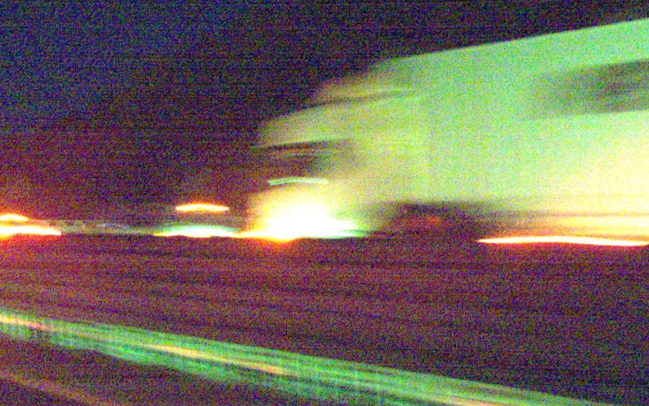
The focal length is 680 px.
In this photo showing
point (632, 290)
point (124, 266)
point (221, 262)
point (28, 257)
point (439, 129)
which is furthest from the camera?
point (439, 129)

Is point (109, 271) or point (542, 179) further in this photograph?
point (542, 179)

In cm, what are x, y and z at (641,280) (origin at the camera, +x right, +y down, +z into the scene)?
(150, 36, 339)

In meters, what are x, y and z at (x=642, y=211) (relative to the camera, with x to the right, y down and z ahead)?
(4.49, 0.11, 10.16)

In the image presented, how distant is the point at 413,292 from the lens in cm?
412

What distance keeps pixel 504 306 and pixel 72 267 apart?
411 centimetres

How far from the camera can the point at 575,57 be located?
35.0 ft

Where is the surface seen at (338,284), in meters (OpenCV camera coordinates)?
(0.08, 0.52, 4.44)

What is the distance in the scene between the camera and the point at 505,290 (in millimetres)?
3823

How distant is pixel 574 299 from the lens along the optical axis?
3.62 m

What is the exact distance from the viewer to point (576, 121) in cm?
1066

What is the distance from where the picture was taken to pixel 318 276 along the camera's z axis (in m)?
4.46

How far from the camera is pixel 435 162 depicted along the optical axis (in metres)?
12.0

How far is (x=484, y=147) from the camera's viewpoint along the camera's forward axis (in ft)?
37.6

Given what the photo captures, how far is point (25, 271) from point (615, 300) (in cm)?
533

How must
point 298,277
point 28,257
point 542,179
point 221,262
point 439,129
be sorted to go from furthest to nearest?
1. point 439,129
2. point 542,179
3. point 28,257
4. point 221,262
5. point 298,277

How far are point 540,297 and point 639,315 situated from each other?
19.6 inches

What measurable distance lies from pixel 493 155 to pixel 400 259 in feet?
24.5

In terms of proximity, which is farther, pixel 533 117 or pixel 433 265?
pixel 533 117

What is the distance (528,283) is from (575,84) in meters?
7.73

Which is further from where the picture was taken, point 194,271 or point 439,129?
point 439,129

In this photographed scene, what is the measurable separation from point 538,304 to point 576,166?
7508 millimetres

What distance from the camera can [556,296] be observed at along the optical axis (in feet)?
12.2
